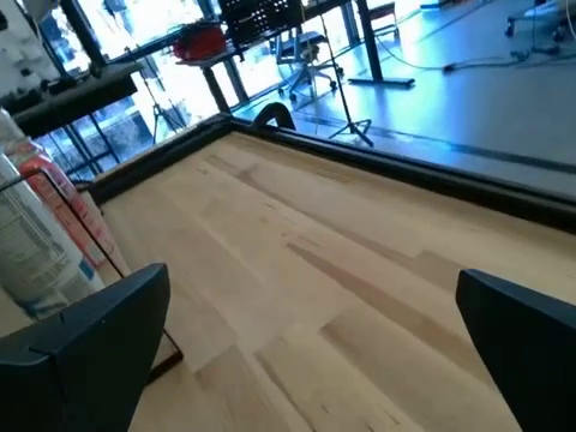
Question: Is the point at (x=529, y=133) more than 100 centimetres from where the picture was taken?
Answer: Yes.

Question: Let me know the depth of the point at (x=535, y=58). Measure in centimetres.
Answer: About 273.1 centimetres.

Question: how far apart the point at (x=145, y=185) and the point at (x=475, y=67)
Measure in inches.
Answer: About 118.2 inches.

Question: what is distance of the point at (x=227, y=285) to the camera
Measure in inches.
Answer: About 14.8 inches.

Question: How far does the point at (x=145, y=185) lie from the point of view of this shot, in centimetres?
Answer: About 68.0 centimetres.

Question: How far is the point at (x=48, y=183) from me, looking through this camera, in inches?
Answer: About 13.1 inches.

